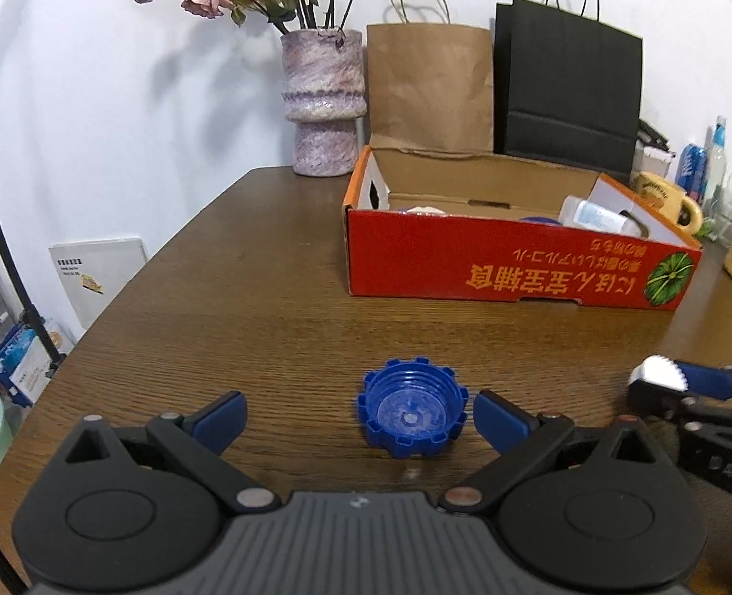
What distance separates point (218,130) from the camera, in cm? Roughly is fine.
I'd estimate 61 centimetres.
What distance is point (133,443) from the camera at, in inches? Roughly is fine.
3 inches or so.
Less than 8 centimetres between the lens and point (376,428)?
no
